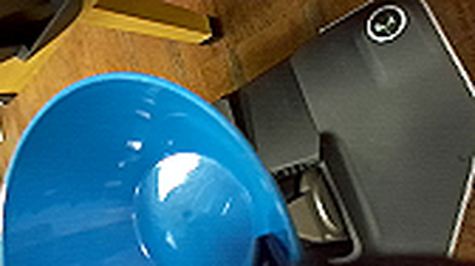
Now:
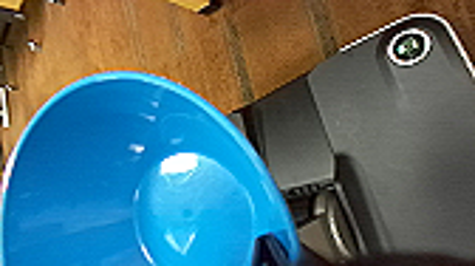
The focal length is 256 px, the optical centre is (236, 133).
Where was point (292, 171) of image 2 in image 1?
[280, 153]
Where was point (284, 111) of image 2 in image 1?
[269, 95]
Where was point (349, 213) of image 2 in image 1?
[335, 191]
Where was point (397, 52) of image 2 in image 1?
[374, 29]
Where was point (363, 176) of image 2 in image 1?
[347, 154]
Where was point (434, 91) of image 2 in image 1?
[411, 66]
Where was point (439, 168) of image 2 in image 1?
[419, 141]
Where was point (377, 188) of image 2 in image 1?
[361, 164]
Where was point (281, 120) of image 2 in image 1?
[267, 104]
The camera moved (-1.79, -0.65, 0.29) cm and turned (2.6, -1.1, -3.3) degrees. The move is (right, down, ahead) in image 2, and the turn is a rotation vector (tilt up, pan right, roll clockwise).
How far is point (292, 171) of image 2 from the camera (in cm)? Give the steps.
Same point in image 1: (280, 153)
Lens distortion: small
Corrected for the turn = (280, 153) rotated by (-2.6, 1.1, 3.3) degrees = (284, 167)
Disparity in x = 284 - 292 = -8 px, too small to triangulate
Estimated depth ≈ 57.7 cm
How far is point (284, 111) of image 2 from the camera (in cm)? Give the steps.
Same point in image 1: (269, 95)
Lens distortion: small
Corrected for the turn = (269, 95) rotated by (-2.6, 1.1, 3.3) degrees = (276, 109)
Disparity in x = 276 - 284 = -8 px, too small to triangulate
Estimated depth ≈ 60.8 cm
